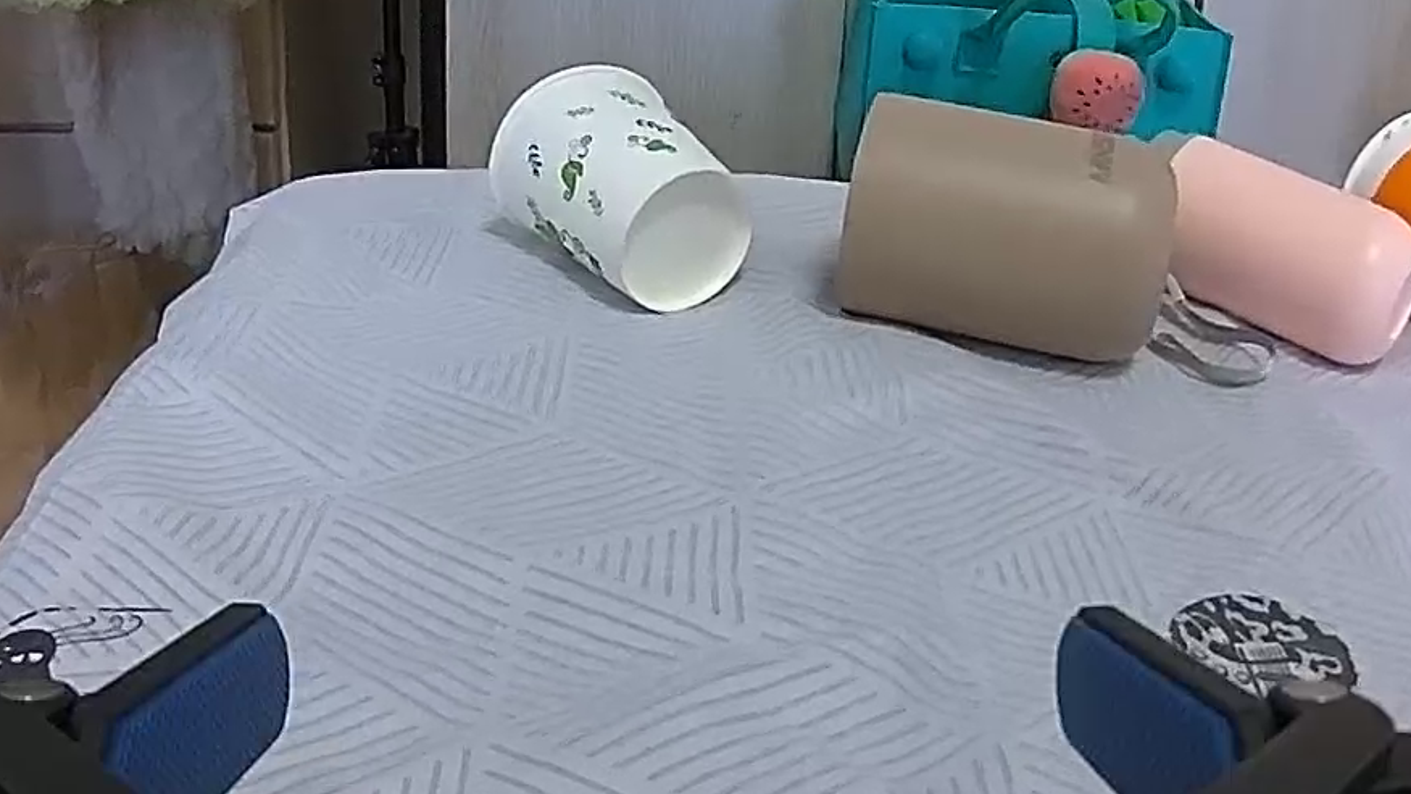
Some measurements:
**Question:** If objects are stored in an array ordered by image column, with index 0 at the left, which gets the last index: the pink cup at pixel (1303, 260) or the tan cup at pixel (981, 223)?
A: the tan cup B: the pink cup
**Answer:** B

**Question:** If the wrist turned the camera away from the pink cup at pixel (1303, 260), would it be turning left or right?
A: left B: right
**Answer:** A

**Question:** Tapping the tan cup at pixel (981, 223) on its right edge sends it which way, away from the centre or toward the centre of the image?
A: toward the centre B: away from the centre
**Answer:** A

